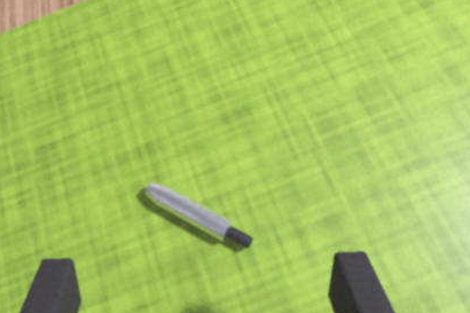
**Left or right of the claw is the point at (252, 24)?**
right

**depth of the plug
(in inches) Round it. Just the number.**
7

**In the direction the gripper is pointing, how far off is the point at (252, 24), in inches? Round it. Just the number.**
5

